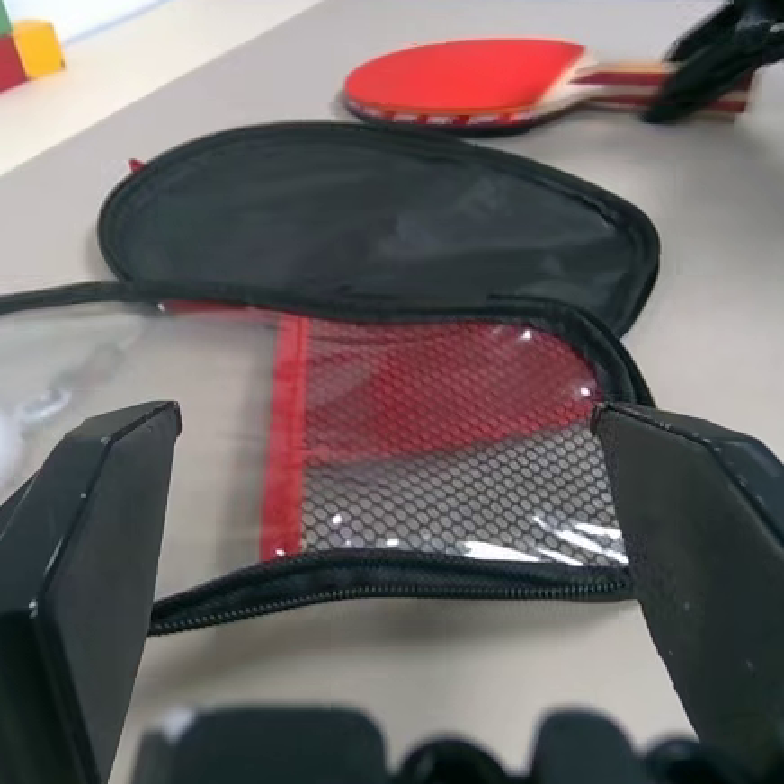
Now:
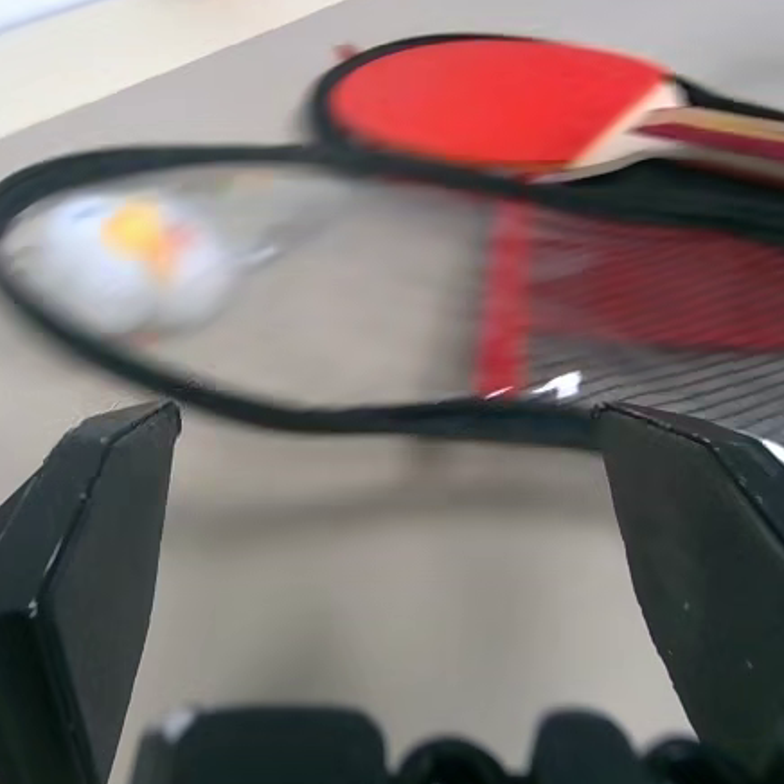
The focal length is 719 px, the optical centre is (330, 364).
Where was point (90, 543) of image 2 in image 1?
on the gripper
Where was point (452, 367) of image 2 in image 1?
[245, 509]
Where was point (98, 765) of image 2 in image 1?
on the gripper
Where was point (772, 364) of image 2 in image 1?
[532, 452]
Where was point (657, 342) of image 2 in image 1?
[430, 450]
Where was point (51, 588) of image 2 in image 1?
on the gripper
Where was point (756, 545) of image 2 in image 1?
on the gripper
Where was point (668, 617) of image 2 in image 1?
on the gripper
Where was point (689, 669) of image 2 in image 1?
on the gripper
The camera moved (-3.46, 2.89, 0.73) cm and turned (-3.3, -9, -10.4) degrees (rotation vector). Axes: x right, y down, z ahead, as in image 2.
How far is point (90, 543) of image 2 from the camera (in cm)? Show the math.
Same point in image 1: it moves with the camera, so can't triangulate
Depth by eye ≈ 6.8 cm
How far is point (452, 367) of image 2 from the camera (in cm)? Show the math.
Same point in image 1: (245, 509)
Lens distortion: small
Without the rotation = (245, 509) rotated by (3.3, 9, 10.4) degrees = (337, 458)
Parallax in x = 337 - 452 = -115 px
Pixels from centre = 337 - 330 = 7 px
Depth = (focal length · move right - pixels from centre · move ahead) / parallax = (719 · (-3.46) - 7 · 0.73) / (-115) = (-2487.74 - 5.11) / (-115) = -2492.85 / (-115) = 21.7 cm
